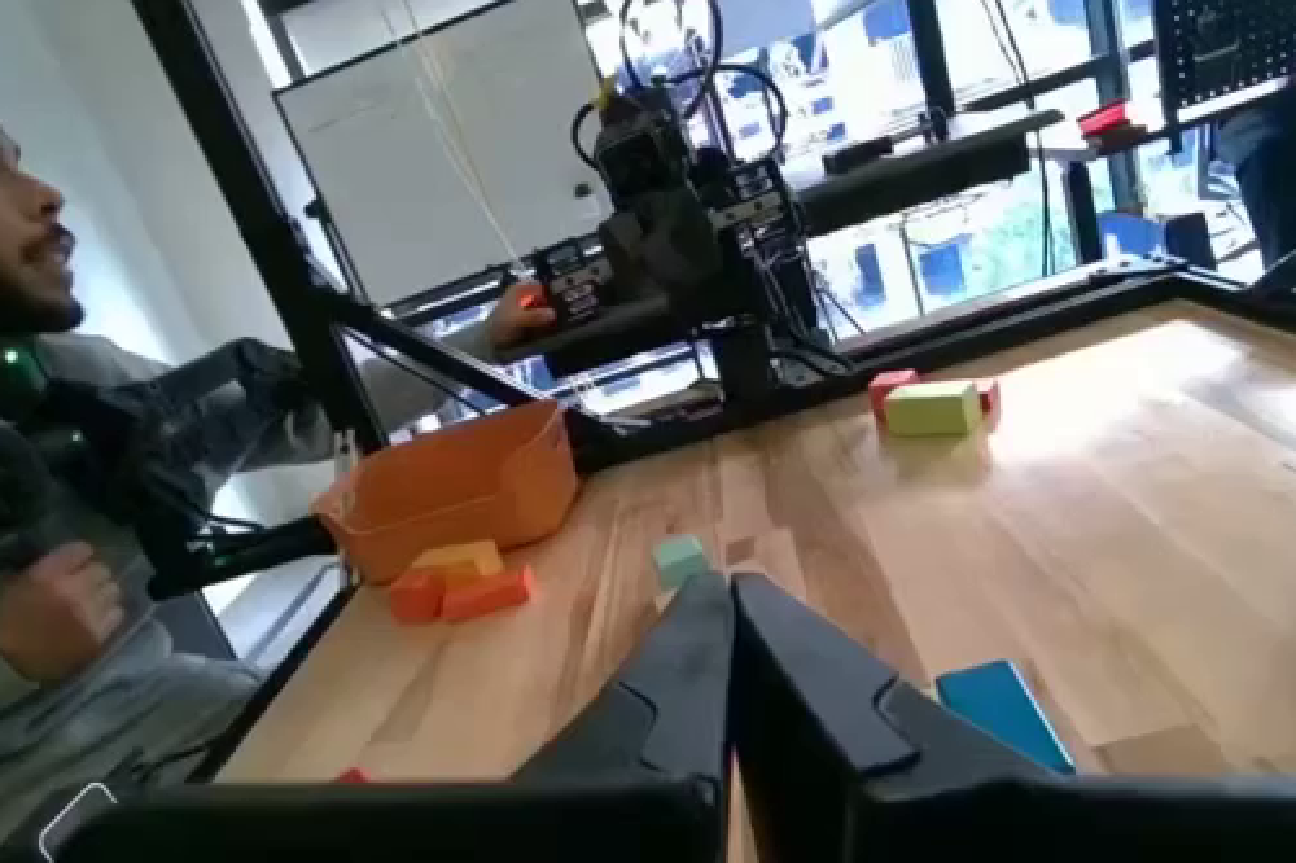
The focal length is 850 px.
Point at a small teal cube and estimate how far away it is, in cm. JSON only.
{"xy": [677, 555], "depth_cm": 49.5}
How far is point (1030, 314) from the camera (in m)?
0.739
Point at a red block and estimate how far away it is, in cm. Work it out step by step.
Pixel: (498, 592)
Opposite edges: (445, 609), (532, 582)
Apparent span = √((532 - 445)² + (609 - 582)²) = 91 px
True span ≈ 6.3 cm
Distance = focal length · true span / apparent span = 850 · 6.3 / 91 = 58.8 cm
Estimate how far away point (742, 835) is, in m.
0.323
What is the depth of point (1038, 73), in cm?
333.5
